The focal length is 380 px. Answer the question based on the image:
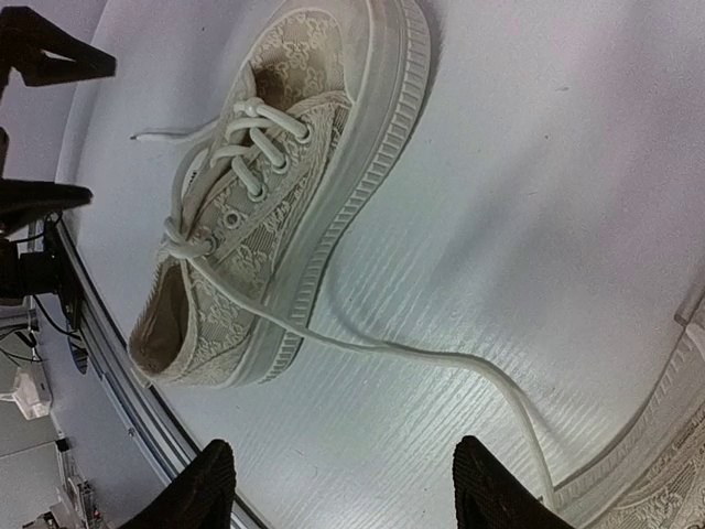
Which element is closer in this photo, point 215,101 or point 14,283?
point 215,101

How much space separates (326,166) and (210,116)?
6.25 inches

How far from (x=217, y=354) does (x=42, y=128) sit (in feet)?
1.903

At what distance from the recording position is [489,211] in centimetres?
16.2

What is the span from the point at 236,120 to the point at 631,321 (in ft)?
0.653

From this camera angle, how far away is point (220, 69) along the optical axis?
0.830 feet

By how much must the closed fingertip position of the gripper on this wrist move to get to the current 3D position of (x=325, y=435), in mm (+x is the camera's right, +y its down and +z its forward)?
(-14, 57, 132)

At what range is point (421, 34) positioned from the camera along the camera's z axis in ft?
0.495

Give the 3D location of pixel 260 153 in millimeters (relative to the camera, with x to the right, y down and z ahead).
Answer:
(-36, -48, 157)

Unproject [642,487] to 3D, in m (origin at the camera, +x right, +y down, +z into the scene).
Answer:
(0.106, 0.079, 0.089)

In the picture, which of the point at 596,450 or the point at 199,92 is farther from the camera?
the point at 199,92

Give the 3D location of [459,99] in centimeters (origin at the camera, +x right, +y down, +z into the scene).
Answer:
(5.5, -7.9, 16.4)

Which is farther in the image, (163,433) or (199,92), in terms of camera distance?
(163,433)

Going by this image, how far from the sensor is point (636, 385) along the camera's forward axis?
0.129m

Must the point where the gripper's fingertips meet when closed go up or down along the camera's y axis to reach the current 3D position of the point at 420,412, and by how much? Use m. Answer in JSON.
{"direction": "down", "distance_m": 0.027}

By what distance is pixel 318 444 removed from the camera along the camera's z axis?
230 millimetres

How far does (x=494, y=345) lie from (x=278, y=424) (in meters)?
0.161

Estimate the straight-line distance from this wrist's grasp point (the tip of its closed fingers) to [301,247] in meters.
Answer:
0.104

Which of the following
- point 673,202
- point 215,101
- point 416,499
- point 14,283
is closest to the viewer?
point 673,202

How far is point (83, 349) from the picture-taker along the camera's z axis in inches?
17.19

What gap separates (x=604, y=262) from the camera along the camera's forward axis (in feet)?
0.445

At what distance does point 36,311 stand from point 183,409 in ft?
1.900

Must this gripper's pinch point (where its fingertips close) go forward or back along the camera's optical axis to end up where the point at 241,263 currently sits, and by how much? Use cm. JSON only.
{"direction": "forward", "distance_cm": 6.8}

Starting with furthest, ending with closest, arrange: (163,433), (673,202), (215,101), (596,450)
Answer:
(163,433)
(215,101)
(596,450)
(673,202)

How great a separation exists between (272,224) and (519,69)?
0.437 ft

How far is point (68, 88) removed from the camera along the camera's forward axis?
0.452 meters

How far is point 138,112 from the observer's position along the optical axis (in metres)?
0.328
